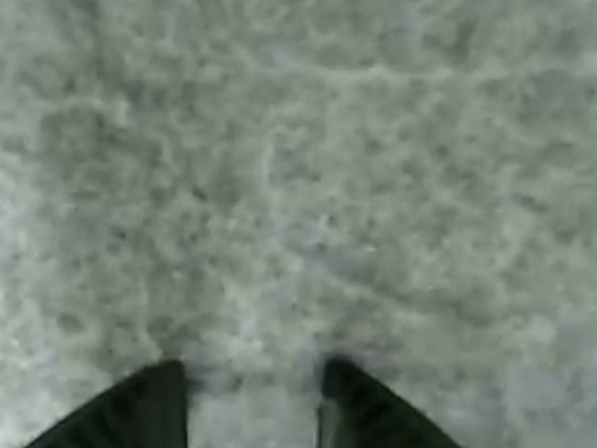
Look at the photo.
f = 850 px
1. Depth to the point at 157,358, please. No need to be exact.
about 0.12 m
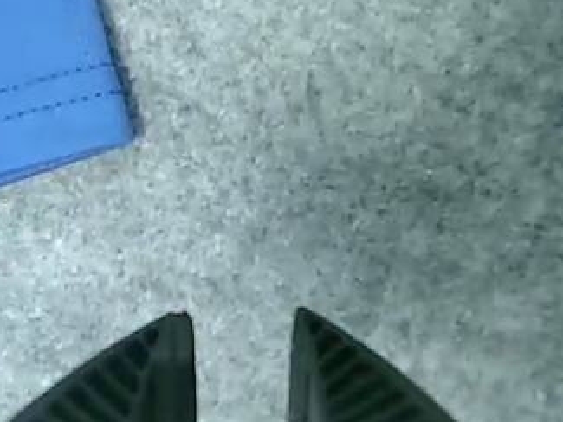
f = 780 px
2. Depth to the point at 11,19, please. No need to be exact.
about 0.16 m
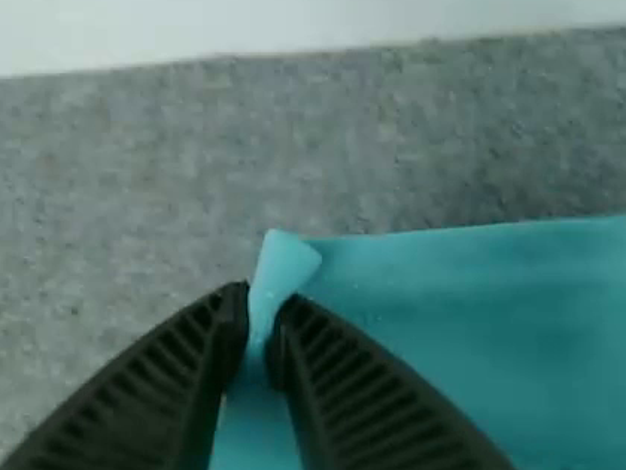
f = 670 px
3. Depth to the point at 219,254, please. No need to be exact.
about 0.30 m
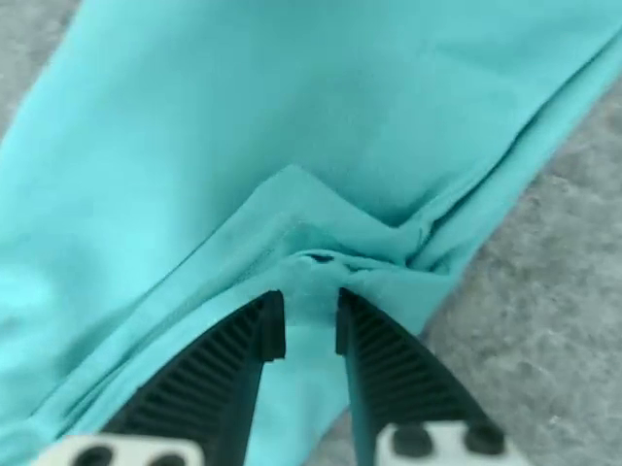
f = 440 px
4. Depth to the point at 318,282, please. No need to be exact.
about 0.13 m
